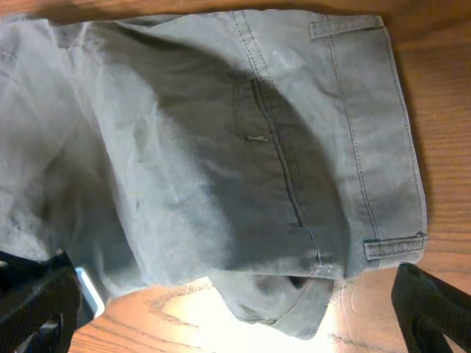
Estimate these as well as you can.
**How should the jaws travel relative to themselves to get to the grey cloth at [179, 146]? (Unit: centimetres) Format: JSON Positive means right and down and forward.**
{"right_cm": -3.4, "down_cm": -0.5, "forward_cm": 11.6}

